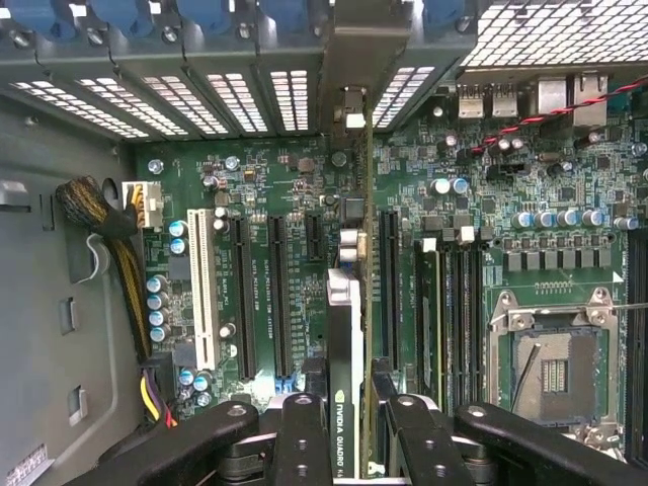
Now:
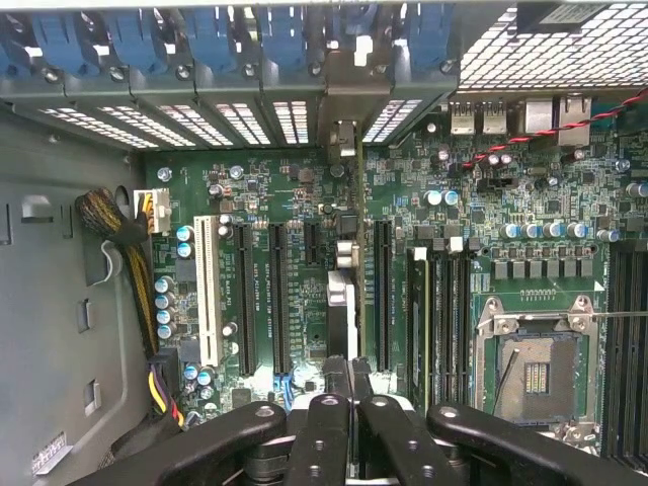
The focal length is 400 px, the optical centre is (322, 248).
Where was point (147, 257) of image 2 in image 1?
[138, 254]
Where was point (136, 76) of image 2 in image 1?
[117, 39]
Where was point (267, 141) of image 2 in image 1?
[265, 127]
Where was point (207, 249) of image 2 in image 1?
[201, 244]
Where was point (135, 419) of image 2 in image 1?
[126, 430]
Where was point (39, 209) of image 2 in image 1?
[15, 196]
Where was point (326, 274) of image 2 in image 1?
[327, 271]
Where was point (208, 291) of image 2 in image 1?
[203, 289]
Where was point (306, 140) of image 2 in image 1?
[306, 126]
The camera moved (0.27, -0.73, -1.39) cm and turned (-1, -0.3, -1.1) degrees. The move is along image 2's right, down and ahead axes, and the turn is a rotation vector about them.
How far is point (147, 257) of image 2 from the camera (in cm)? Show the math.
Same point in image 1: (138, 254)
Lens distortion: small
Corrected for the turn = (138, 254) rotated by (1, 0.3, 1.1) degrees = (141, 244)
Shift in y = 244 - 257 = -13 px
Pixels from centre = 244 - 248 = -4 px
Depth = (focal length * move down - pixels from centre * move ahead) / shift = (400 * (-0.73) - (-4) * (-1.39)) / (-13) = (-292 - 5.56) / (-13) = -297.56 / (-13) = 22.9 cm
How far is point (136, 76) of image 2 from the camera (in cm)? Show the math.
Same point in image 1: (117, 39)
Lens distortion: small
Corrected for the turn = (117, 39) rotated by (1, 0.3, 1.1) degrees = (122, 27)
Shift in y = 27 - 76 = -49 px
Pixels from centre = 27 - 248 = -221 px
Depth = (focal length * move down - pixels from centre * move ahead) / shift = (400 * (-0.73) - (-221) * (-1.39)) / (-49) = (-292 - 307.19) / (-49) = -599.19 / (-49) = 12.2 cm
